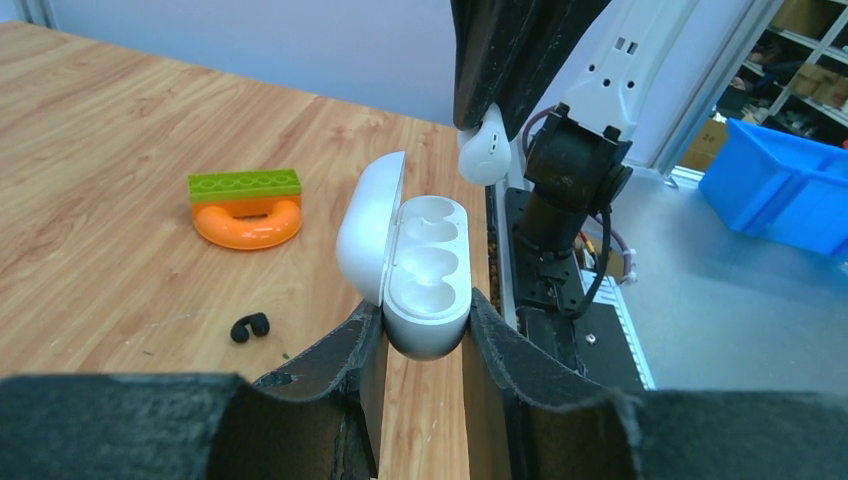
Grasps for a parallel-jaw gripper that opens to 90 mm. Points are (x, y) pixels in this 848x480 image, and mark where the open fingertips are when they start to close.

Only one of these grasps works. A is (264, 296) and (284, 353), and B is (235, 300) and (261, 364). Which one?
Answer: B

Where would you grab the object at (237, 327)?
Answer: [[242, 310], [255, 352]]

